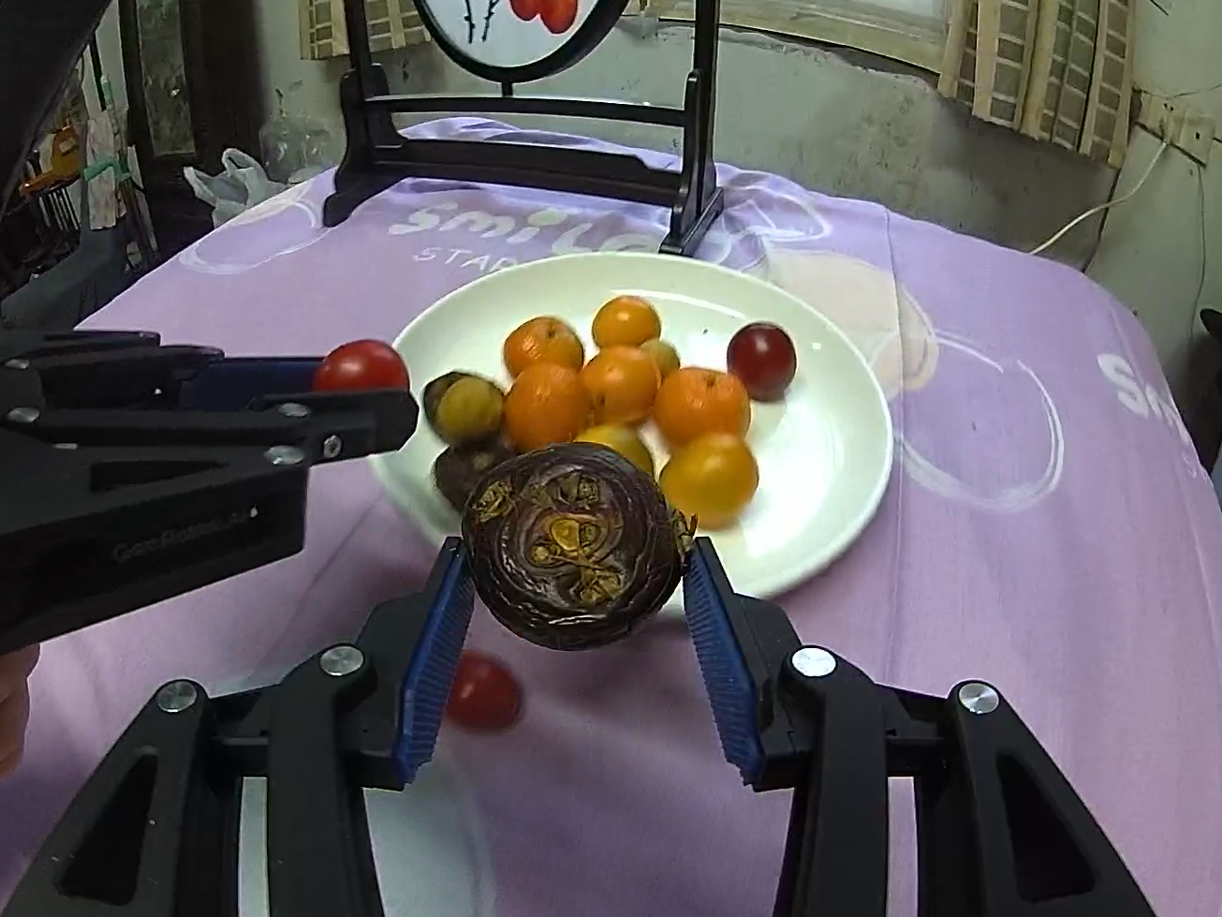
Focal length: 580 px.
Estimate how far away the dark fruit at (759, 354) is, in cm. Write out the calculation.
True size ≈ 3.9 cm
Edges: (740, 330), (787, 387)
Size in pixels = √((787 - 740)² + (387 - 330)²) = 74 px
Distance = focal length · true size / size in pixels = 580 · 3.9 / 74 = 30.6 cm
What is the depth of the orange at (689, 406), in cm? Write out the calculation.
True size ≈ 4.4 cm
Edges: (654, 413), (748, 395)
Size in pixels = √((748 - 654)² + (413 - 395)²) = 96 px
Distance = focal length · true size / size in pixels = 580 · 4.4 / 96 = 26.6 cm
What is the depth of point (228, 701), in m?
0.066
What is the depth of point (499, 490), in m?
0.117
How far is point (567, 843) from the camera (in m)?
0.151
